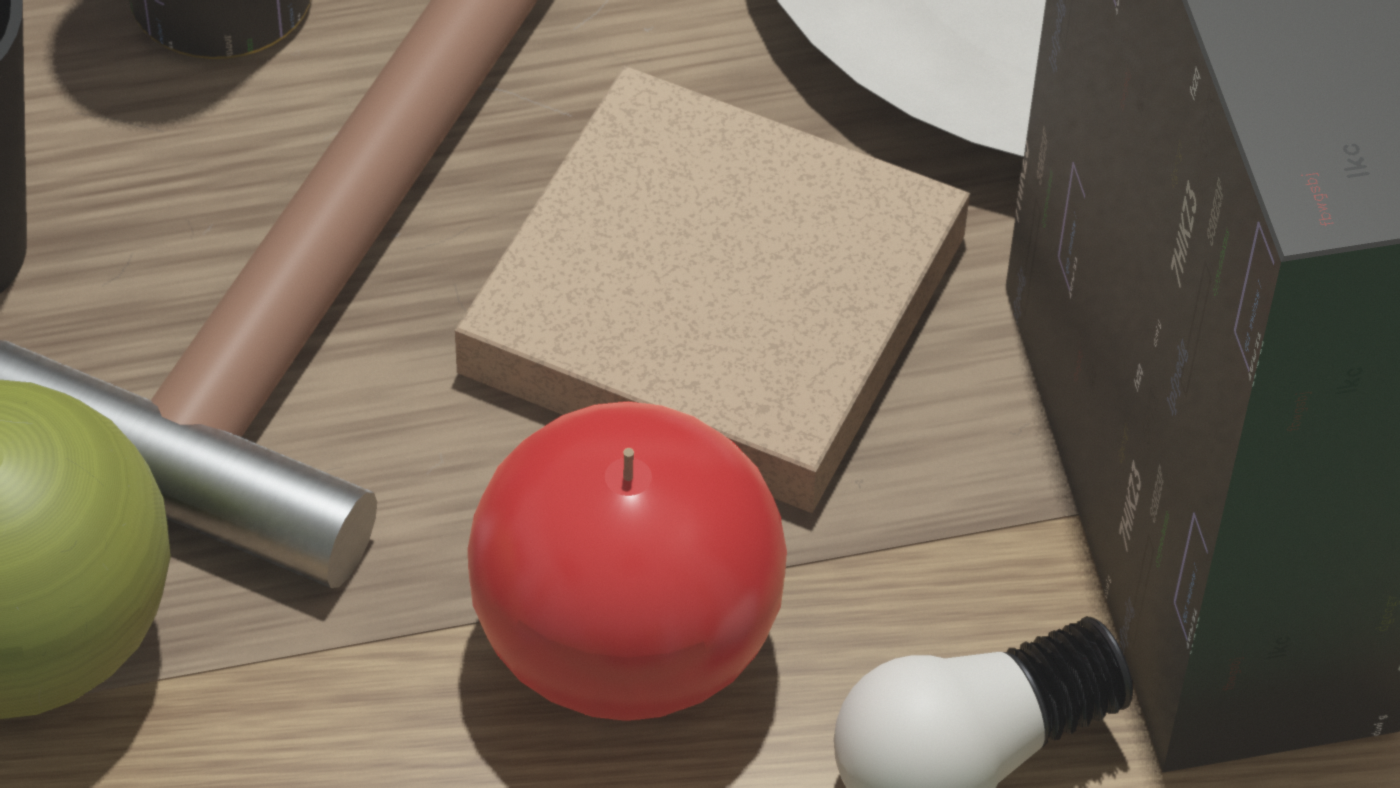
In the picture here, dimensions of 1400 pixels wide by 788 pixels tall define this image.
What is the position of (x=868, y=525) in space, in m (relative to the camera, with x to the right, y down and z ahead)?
(0.044, 0.035, 1.013)

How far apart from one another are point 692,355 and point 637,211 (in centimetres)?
5.1

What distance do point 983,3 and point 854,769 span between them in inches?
10.86

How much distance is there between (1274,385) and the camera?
83.9 cm

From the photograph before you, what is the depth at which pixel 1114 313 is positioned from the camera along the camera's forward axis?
94.6 centimetres

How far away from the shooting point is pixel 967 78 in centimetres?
109.3

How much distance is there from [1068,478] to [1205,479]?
0.135 metres

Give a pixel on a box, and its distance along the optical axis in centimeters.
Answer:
[716,278], 103.5 centimeters

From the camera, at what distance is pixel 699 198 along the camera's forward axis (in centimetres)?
105.1

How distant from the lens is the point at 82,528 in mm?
924

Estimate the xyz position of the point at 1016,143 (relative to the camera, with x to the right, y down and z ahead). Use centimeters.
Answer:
(8.7, -6.9, 106.3)

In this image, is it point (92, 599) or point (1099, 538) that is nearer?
point (92, 599)

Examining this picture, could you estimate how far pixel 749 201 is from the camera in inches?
41.36

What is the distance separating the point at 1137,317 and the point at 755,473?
4.05 inches

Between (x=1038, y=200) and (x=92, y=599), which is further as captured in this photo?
(x=1038, y=200)

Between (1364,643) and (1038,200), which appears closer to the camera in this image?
(1364,643)

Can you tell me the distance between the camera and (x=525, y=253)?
1038 millimetres

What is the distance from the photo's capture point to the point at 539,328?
1.023 m
